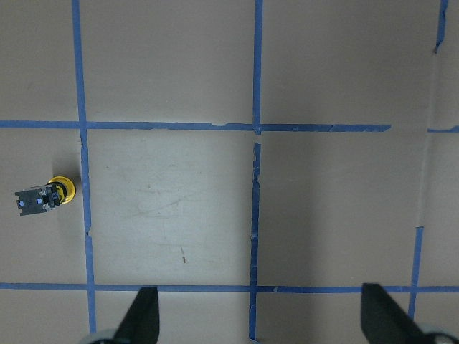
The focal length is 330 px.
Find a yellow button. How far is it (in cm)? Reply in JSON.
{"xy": [44, 199], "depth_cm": 39.9}
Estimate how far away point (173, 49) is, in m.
0.442
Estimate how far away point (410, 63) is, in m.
0.447
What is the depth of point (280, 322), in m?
0.505
